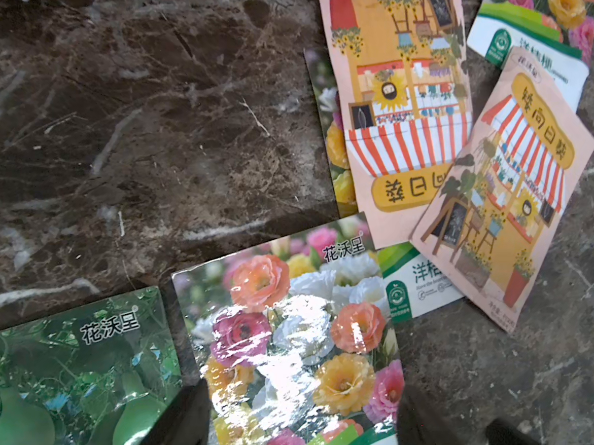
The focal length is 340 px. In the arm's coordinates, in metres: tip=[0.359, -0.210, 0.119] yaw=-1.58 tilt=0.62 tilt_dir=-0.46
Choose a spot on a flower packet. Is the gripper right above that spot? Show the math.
Flower packet: pixel (483, 233)
Going straight down, the gripper lands at: (246, 321)
Gap right in the picture ≈ 0.167 m
Gap up in the picture ≈ 0.046 m
Picture right, in the arm's axes = (cos(yaw), sin(yaw)) = (cos(-1.58), sin(-1.58)) = (-0.009, -1.000)
Picture up, in the arm's axes = (-sin(yaw), cos(yaw)) = (1.000, -0.009)
Move = gap right · picture right + gap up · picture up = 0.167 · (-0.009, -1.000) + 0.046 · (1.000, -0.009) = (0.044, -0.167) m
Goal = tip + move = (0.359, -0.210) + (0.044, -0.167) = (0.403, -0.377) m
Length of the move = √(0.044² + (-0.167)²) = 0.173 m
Lined up (within 0.02 m)? 0.173 ≥ 0.02, so no
